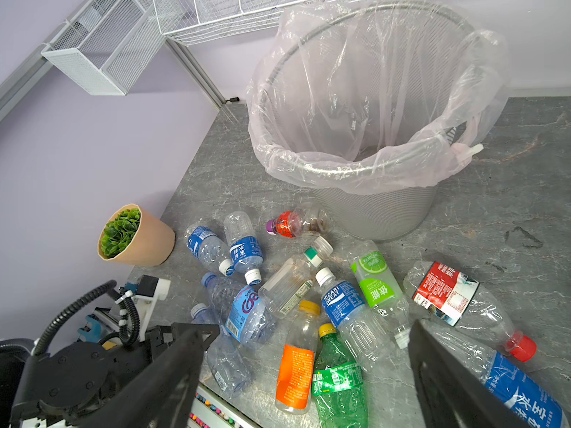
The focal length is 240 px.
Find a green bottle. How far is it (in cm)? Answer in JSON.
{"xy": [336, 382], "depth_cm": 37.2}
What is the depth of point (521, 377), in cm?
30.5
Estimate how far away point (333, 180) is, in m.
0.248
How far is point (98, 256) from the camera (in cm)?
66.3
